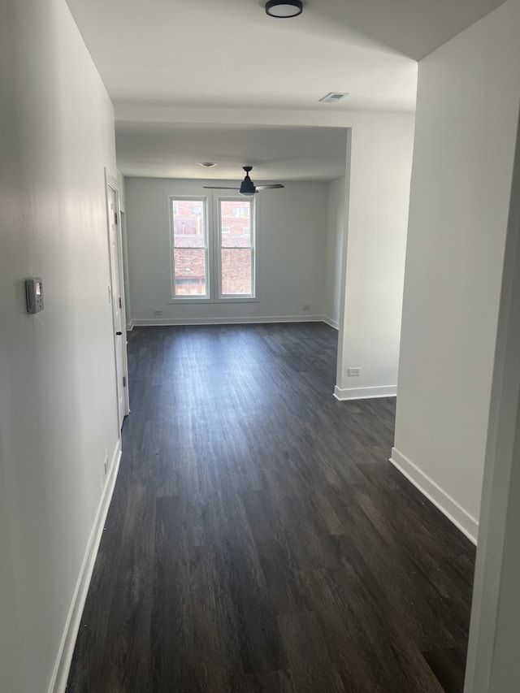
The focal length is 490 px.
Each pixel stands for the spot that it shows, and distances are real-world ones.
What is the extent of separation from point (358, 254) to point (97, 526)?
11.0ft

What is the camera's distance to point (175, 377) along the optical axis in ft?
19.0

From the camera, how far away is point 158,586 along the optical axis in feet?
7.45

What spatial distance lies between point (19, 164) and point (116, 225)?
306 centimetres

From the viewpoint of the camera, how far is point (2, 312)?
1.26 meters

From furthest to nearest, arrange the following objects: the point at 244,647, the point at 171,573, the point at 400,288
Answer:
the point at 400,288 → the point at 171,573 → the point at 244,647

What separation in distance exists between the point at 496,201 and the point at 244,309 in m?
7.30

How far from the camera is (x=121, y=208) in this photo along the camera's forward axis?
779 cm

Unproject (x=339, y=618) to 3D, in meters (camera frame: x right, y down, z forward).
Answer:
(0.34, 1.16, 2.08)

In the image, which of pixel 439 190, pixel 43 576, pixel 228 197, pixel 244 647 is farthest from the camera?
pixel 228 197

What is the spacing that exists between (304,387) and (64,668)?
3.93 metres

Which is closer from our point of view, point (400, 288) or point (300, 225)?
point (400, 288)

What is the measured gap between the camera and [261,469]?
3484 mm

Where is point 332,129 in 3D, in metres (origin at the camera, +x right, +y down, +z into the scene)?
(0.68, -2.03, 4.55)

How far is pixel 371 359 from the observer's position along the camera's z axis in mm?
5008

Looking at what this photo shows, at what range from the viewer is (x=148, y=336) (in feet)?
26.8

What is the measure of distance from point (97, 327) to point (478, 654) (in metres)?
2.51

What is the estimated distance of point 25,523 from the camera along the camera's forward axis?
1.42 meters

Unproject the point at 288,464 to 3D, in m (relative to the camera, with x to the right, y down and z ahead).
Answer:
(0.21, 0.86, 3.57)

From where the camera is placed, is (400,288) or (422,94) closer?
(422,94)

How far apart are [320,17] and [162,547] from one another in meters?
2.83

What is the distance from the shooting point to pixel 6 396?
127 cm

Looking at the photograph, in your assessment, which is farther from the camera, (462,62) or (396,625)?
(462,62)
